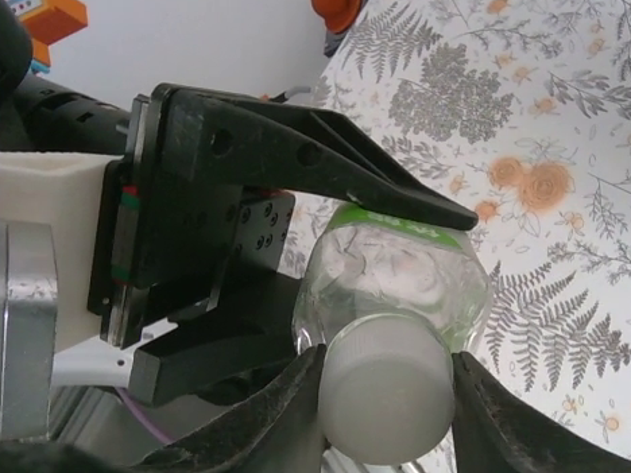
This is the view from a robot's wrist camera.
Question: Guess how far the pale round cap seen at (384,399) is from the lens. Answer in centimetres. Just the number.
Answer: 12.2

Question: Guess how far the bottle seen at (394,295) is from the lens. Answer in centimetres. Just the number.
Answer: 15.6

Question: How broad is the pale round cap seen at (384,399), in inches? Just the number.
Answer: 1.2

